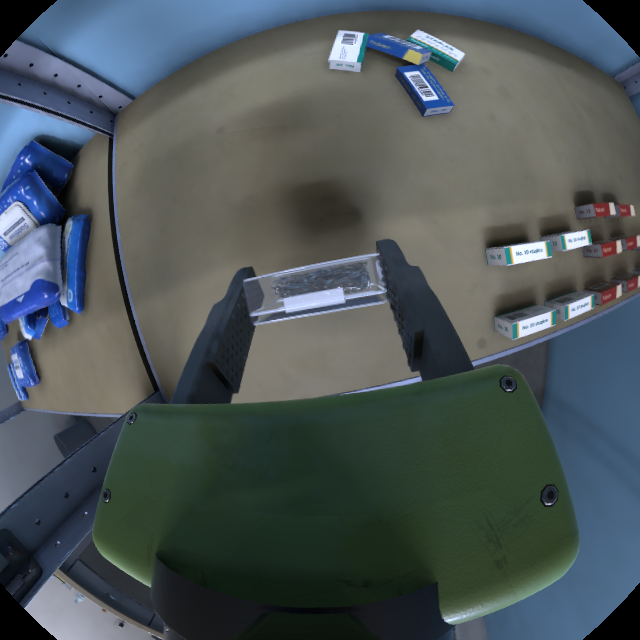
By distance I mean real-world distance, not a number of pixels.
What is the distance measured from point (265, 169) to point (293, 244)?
0.225 ft

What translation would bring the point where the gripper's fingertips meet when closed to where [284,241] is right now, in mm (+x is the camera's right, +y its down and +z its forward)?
(-25, -27, 41)

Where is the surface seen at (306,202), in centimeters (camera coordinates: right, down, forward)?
(-1.0, -8.9, 17.5)

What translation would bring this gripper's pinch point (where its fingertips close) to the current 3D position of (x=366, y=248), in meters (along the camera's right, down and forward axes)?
(0.037, -0.020, 0.035)

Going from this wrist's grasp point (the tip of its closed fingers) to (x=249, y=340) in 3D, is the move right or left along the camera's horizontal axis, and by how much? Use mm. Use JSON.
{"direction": "left", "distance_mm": 32}

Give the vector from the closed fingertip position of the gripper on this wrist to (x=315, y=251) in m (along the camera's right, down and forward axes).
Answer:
(-0.001, -0.019, 0.040)

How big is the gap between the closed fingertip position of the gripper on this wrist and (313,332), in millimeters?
68

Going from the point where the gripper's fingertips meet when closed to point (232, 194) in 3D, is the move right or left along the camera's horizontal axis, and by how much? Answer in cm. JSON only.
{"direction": "left", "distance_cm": 7.0}

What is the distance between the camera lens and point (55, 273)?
0.177 metres

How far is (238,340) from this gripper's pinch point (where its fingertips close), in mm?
65

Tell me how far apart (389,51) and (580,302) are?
279 mm

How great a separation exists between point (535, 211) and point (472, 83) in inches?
5.51

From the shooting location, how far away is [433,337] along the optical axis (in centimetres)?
6.9

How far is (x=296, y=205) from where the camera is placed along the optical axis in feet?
0.579

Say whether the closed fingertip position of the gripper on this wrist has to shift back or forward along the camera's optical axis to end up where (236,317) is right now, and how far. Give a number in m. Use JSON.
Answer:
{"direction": "back", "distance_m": 0.036}

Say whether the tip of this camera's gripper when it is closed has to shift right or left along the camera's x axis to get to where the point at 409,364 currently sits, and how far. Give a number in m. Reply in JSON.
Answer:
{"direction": "right", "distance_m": 0.035}

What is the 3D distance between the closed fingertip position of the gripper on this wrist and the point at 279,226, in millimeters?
62

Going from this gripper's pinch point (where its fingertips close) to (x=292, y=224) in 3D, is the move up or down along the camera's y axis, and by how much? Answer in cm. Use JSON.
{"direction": "up", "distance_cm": 4.0}

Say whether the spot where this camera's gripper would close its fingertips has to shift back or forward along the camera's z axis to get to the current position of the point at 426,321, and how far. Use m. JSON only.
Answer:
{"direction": "back", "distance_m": 0.069}

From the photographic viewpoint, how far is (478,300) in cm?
17.6
